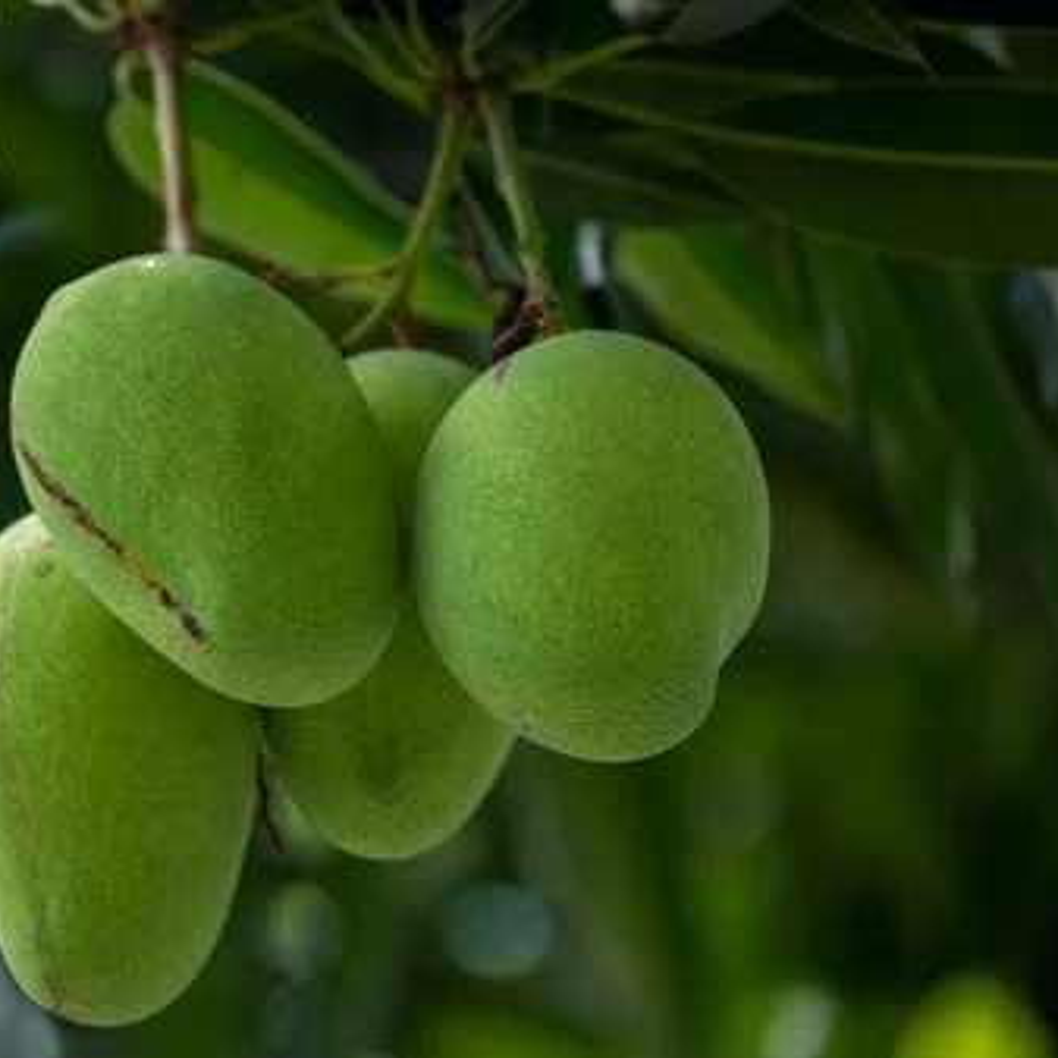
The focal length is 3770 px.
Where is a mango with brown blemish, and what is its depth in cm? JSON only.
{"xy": [86, 786], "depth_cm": 78.6}
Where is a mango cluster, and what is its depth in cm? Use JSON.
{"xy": [312, 601], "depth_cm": 75.3}
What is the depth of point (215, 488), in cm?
75.8
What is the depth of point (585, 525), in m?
0.746
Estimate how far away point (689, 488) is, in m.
0.754
